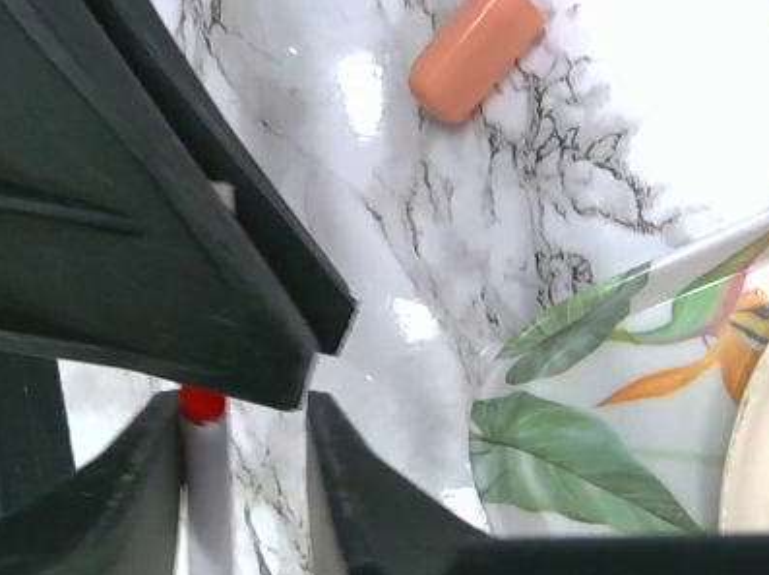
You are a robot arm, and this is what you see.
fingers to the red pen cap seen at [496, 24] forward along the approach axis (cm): 11.7
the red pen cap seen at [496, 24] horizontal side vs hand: right
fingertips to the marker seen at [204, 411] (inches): 0.7
